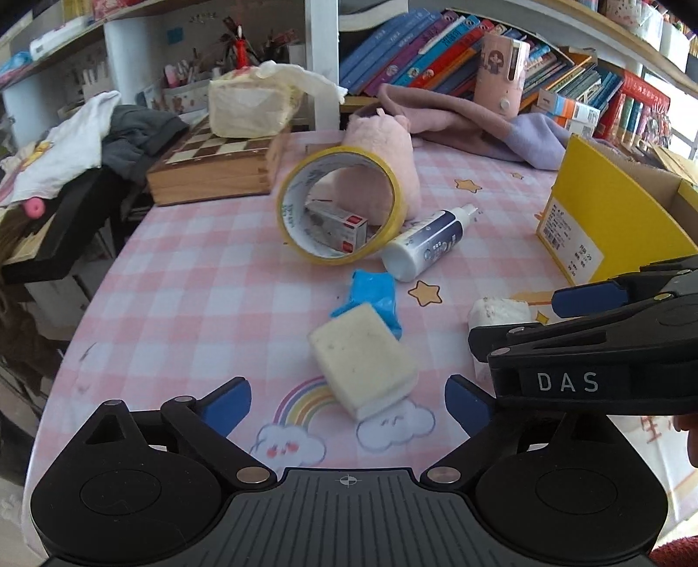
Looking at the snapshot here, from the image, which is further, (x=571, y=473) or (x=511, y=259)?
(x=511, y=259)

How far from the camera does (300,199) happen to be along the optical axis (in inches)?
9.72

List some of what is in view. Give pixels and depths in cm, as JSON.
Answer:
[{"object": "pink checked cloth", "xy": [196, 305], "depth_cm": 22.6}, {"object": "cream sponge block", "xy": [362, 362], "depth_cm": 16.5}, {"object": "small carton", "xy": [336, 227], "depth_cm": 25.2}]

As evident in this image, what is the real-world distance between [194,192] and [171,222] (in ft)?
0.141

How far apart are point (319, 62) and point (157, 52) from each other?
463 mm

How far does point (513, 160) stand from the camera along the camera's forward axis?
16.60 inches

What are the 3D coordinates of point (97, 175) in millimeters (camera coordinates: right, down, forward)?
(-359, -180, 333)

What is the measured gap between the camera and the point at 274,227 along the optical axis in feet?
0.955

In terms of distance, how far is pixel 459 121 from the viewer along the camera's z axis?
1.298 feet

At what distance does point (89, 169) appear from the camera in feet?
1.088

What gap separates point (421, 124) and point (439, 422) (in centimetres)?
37.6

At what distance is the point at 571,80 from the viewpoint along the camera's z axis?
431mm

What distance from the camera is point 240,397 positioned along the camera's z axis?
0.126 metres

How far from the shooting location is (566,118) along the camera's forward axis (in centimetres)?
44.6

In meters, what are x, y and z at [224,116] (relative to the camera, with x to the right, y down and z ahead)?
(-0.141, -0.207, 0.301)

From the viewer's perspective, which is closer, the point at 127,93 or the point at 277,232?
the point at 277,232

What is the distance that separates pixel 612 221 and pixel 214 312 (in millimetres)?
311

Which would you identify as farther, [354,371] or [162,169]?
[162,169]
